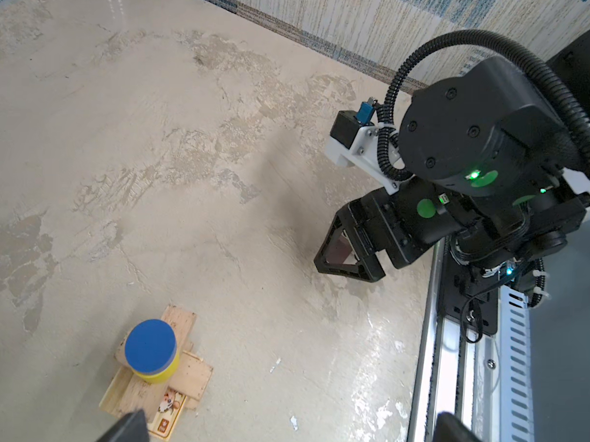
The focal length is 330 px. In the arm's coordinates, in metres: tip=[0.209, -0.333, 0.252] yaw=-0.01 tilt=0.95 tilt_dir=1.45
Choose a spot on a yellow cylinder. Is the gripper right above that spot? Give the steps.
Yellow cylinder: at (161, 375)
Spot straight below the gripper: (247, 394)
Offset right in the image ≈ -0.062 m
Offset up in the image ≈ 0.012 m
Image right, in the arm's axes = (cos(yaw), sin(yaw)) = (cos(-0.01), sin(-0.01)) = (1.000, -0.010)
Image up, in the arm's axes = (-sin(yaw), cos(yaw)) = (0.010, 1.000)
Move = offset right × image right + offset up × image up = -0.062 × (1.000, -0.010) + 0.012 × (0.010, 1.000) = (-0.062, 0.013) m
Goal = tip + move = (0.209, -0.333) + (-0.062, 0.013) = (0.147, -0.320) m
Distance to move = √((-0.062)² + 0.013²) = 0.063 m
Lined up (within 0.02 m)? 0.063 ≥ 0.02, so no
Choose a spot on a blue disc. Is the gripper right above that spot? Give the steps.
Blue disc: at (150, 347)
Spot straight below the gripper: (247, 394)
Offset right in the image ≈ -0.069 m
Offset up in the image ≈ 0.026 m
Image right, in the arm's axes = (cos(yaw), sin(yaw)) = (cos(-0.01), sin(-0.01)) = (1.000, -0.010)
Image up, in the arm's axes = (-sin(yaw), cos(yaw)) = (0.010, 1.000)
Move = offset right × image right + offset up × image up = -0.069 × (1.000, -0.010) + 0.026 × (0.010, 1.000) = (-0.069, 0.027) m
Goal = tip + move = (0.209, -0.333) + (-0.069, 0.027) = (0.140, -0.306) m
Distance to move = √((-0.069)² + 0.027²) = 0.074 m
Lined up (within 0.02 m)? 0.074 ≥ 0.02, so no
